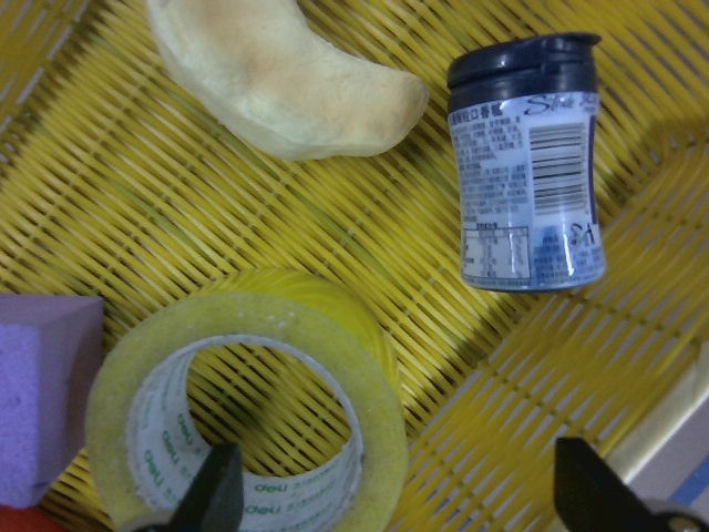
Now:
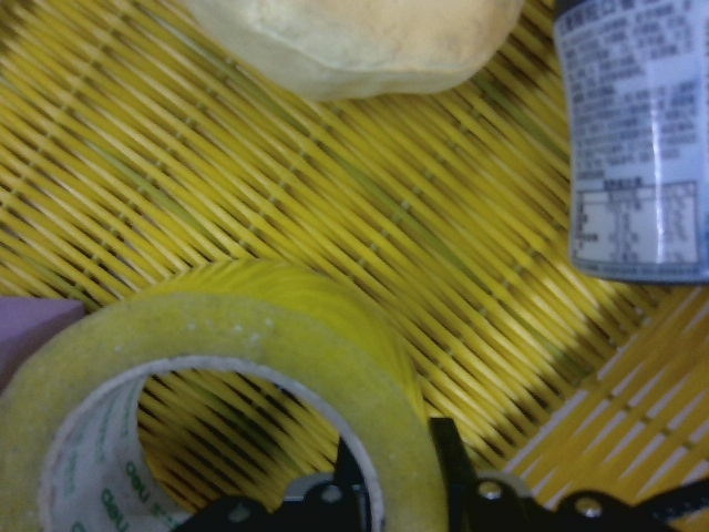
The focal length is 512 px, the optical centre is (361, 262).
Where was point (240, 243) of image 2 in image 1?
[225, 258]
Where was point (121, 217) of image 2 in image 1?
[132, 237]
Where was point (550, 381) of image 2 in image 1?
[455, 364]
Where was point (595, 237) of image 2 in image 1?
[472, 260]
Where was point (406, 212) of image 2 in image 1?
[350, 237]
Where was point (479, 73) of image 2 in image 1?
[399, 144]
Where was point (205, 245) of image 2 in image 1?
[198, 259]
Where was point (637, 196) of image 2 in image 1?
[495, 234]
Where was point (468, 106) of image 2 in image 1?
[395, 163]
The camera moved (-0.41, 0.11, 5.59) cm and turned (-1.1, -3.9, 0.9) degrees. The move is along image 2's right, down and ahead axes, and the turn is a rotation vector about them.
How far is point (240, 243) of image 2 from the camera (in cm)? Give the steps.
Match in image 1: (225, 258)
Lens distortion: small
Corrected for the turn = (225, 258) rotated by (1.1, 3.9, -0.9) degrees = (262, 250)
Parallax in x = 262 - 240 = 22 px
Pixels from centre = 262 - 361 = -99 px
Depth = (focal length · move right - pixels from centre · move ahead) / parallax = (512 · (-0.41) - (-99) · 5.59) / 22 = (-209.92 - (-553.41)) / 22 = 343.49 / 22 = 15.6 cm
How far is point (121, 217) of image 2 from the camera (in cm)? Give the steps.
Match in image 1: (132, 237)
Lens distortion: small
Corrected for the turn = (132, 237) rotated by (1.1, 3.9, -0.9) degrees = (172, 231)
Parallax in x = 172 - 121 = 51 px
Pixels from centre = 172 - 361 = -189 px
Depth = (focal length · move right - pixels from centre · move ahead) / parallax = (512 · (-0.41) - (-189) · 5.59) / 51 = (-209.92 - (-1056.51)) / 51 = 846.59 / 51 = 16.6 cm
